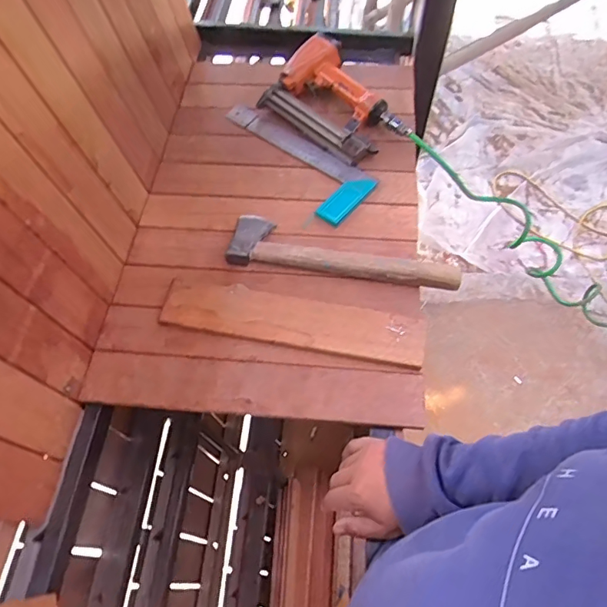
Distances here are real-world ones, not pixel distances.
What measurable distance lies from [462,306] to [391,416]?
1.088m

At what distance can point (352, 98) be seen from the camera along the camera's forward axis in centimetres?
77.8

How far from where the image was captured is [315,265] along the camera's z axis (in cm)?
63.5

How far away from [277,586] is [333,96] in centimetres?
109.2

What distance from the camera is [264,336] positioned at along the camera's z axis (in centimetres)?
59.1

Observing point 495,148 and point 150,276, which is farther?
point 495,148

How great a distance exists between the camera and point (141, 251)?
678 millimetres

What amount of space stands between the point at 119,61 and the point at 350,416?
575mm

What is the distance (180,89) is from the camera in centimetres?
84.2

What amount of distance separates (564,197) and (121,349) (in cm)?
188.5

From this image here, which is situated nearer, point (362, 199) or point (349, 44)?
point (362, 199)

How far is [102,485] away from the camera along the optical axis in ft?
2.303

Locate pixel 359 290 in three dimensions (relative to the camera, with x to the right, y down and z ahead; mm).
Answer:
(74, -17, 638)

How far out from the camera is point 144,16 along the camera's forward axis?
729 mm

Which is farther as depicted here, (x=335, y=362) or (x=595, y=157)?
(x=595, y=157)

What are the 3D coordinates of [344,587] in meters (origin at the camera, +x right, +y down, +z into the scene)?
(0.099, 0.685, 1.154)

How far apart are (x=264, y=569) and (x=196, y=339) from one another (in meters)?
0.858

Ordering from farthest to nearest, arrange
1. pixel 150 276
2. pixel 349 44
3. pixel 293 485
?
pixel 293 485, pixel 349 44, pixel 150 276

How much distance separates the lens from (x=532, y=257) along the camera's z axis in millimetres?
1656

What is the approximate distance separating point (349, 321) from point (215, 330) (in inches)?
6.62

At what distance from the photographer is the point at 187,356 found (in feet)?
1.948

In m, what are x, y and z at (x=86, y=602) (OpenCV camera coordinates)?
(-0.293, 0.403, 0.645)

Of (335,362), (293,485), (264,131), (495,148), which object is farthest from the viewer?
(495,148)
